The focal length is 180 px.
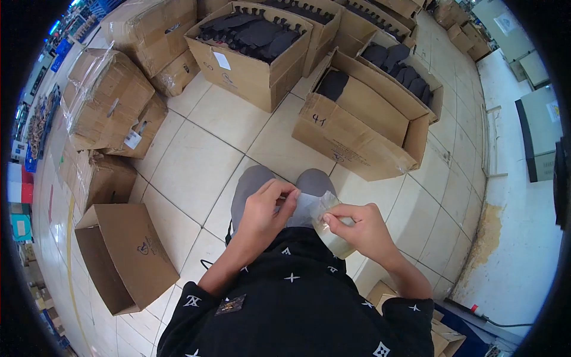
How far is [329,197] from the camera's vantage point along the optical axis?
0.302 m

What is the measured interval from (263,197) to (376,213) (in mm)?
173

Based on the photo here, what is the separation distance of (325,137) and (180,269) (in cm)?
92.4

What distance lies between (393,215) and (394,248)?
0.743 meters

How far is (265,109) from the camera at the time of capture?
2.679ft

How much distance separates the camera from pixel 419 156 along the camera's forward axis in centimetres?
50.5

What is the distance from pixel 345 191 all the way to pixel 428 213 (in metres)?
0.624

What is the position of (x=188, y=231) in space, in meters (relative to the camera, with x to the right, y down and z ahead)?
(-0.490, 0.229, 0.775)

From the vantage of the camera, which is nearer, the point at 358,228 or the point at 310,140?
the point at 358,228

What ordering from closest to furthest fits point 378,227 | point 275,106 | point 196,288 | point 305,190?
point 378,227 < point 196,288 < point 305,190 < point 275,106

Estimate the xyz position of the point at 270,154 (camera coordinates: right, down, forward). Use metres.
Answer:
(-0.088, -0.138, 0.825)

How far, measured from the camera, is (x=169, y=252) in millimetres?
746

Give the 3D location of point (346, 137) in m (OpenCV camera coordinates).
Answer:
(0.199, -0.162, 0.598)

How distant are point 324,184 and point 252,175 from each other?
0.969ft

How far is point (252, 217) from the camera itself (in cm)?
25.9

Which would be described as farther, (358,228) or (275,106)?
(275,106)

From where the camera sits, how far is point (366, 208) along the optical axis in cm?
25.7

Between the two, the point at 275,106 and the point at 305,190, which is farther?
the point at 275,106

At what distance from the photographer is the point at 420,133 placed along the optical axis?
0.556 m

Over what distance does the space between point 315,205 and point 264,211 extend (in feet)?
0.300

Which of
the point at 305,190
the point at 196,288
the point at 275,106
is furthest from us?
the point at 275,106

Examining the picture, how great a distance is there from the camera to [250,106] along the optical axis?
0.828 metres

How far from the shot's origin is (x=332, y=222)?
0.895ft
